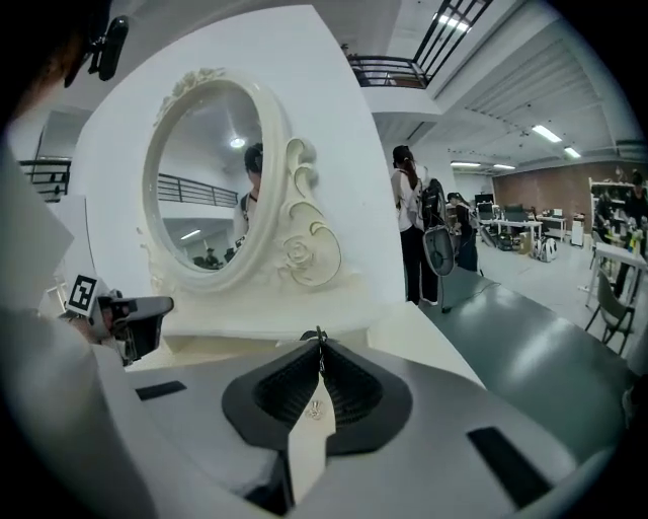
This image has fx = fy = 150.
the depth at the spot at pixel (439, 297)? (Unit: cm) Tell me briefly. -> 149.9 centimeters from the camera.
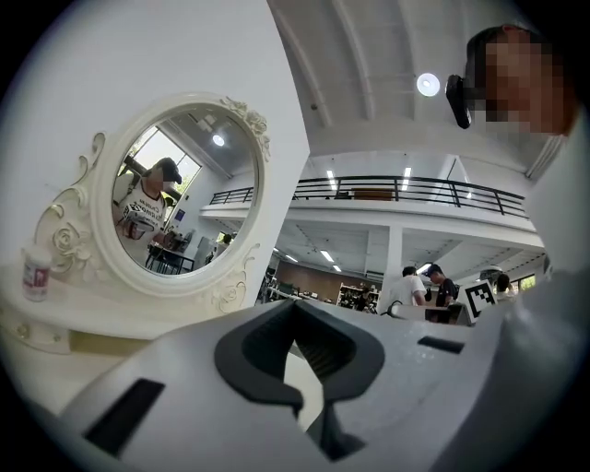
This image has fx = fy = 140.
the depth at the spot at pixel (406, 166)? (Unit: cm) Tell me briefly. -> 378.4 centimeters from the camera.
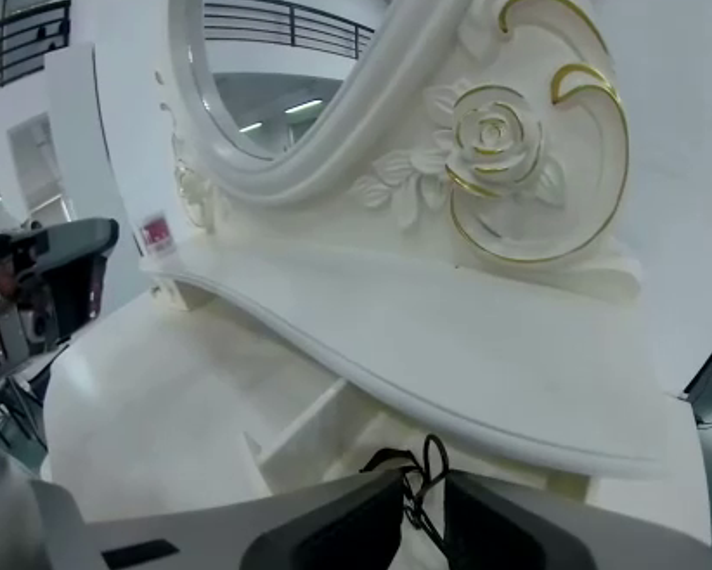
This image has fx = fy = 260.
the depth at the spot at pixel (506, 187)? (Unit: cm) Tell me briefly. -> 14.4 centimeters from the camera.
